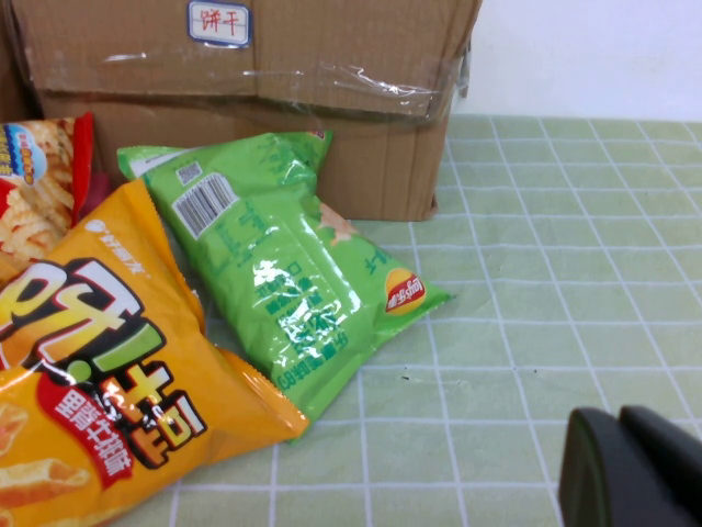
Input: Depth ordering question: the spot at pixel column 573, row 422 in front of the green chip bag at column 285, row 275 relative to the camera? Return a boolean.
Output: True
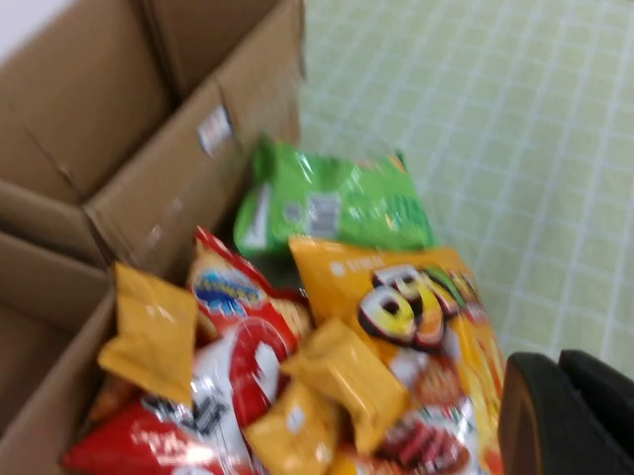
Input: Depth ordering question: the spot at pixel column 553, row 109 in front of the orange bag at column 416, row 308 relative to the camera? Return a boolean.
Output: False
